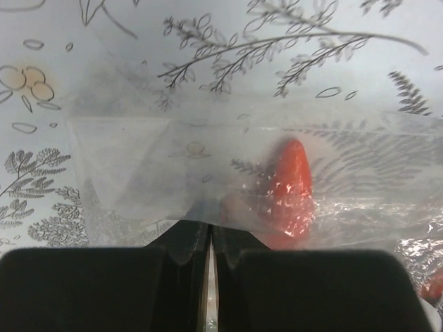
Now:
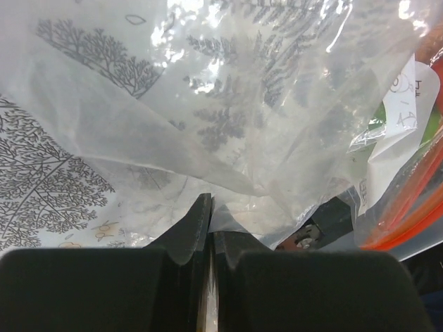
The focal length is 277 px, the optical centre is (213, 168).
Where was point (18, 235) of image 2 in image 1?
hidden
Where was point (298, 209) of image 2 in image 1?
hidden
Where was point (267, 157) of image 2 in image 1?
hidden
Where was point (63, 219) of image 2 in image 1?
hidden
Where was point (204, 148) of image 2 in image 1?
hidden
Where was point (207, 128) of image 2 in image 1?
hidden
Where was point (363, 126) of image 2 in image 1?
hidden
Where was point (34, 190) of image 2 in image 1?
hidden
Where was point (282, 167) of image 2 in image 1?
hidden
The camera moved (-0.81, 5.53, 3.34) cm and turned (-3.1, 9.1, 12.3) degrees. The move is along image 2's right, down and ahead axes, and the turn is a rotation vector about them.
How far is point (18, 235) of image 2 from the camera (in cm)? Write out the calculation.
Match in image 1: hidden, so can't triangulate
Depth by eye ~ 16.7 cm
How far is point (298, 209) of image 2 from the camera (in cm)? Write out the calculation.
Match in image 1: hidden, so can't triangulate
Depth by eye ~ 25.7 cm
